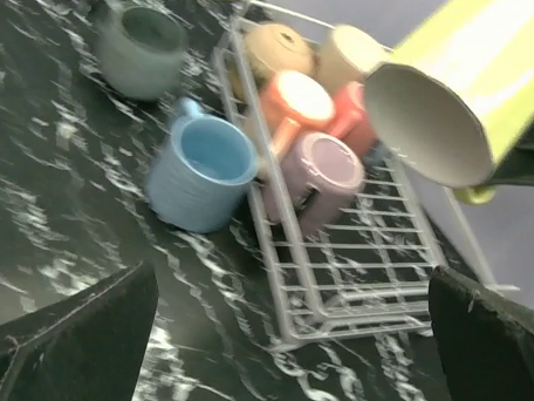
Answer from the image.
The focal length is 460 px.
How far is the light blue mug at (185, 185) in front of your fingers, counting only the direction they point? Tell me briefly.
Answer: Still 22.9 centimeters.
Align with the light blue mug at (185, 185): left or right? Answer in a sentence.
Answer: Pretty sure it's left.
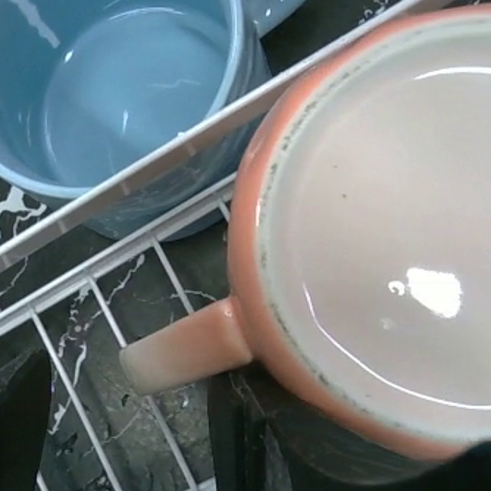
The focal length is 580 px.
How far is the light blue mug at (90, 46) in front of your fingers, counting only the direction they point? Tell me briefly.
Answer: Still 15.2 centimeters.
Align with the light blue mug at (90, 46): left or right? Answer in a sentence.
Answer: Pretty sure it's left.
